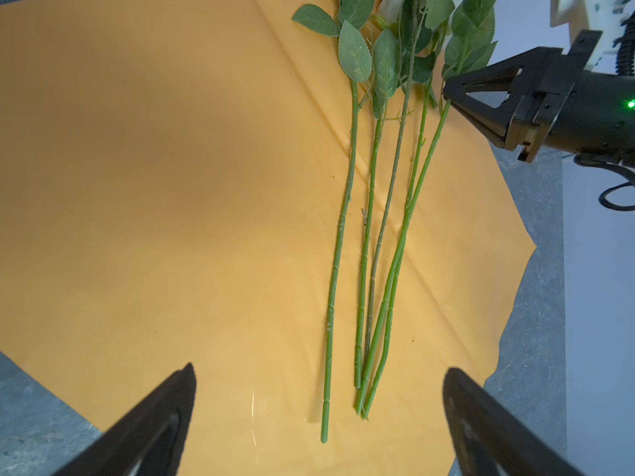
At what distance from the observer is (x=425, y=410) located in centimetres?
32.2

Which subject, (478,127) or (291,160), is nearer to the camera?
(291,160)

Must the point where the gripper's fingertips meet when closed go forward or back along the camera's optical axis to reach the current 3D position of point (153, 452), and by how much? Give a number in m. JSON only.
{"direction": "back", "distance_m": 0.018}

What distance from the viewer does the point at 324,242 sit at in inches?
10.28

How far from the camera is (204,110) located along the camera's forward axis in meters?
0.208

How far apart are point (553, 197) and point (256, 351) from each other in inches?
27.94

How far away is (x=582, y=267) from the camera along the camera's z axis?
59.2cm

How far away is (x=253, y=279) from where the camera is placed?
0.221 m

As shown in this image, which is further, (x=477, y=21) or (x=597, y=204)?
(x=597, y=204)

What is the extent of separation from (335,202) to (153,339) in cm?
18.8

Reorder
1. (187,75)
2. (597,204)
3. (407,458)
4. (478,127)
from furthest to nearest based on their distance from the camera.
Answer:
(597,204) > (407,458) > (478,127) > (187,75)

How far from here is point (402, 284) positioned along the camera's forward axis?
12.46 inches

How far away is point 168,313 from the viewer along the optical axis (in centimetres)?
18.6

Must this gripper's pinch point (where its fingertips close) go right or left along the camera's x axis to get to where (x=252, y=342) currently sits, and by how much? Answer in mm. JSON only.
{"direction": "left", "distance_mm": 50}

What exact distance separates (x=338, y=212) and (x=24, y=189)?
0.747ft

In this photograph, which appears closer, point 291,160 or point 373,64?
point 291,160

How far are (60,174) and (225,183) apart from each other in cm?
10.0

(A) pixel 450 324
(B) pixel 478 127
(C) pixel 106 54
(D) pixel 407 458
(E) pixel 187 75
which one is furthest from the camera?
(A) pixel 450 324

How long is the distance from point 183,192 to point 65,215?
6.8cm

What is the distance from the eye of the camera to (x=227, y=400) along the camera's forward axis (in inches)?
8.01

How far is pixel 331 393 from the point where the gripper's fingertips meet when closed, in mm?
183

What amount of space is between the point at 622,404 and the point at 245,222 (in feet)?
2.530

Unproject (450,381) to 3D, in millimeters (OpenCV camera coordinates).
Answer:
(44, 45, 91)

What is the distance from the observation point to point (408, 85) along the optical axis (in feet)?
0.986

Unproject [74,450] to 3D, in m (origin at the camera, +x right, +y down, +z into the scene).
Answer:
(-0.144, 0.117, 0.155)

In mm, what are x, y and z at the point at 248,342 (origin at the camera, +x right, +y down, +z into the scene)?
(-56, 78, 215)

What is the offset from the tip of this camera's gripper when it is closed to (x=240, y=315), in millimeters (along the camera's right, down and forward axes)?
(-58, 9, 118)
